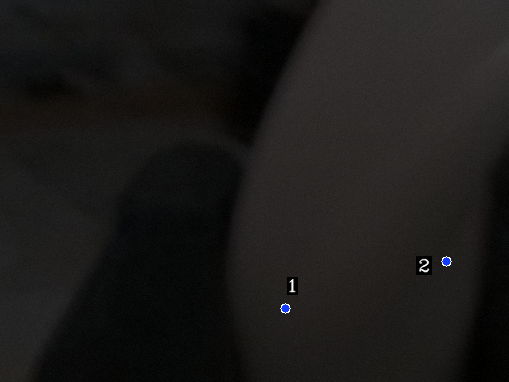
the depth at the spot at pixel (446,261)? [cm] 5.8
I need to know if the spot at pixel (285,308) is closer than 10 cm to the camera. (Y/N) Y.
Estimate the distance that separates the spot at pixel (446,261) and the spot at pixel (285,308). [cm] 1.3
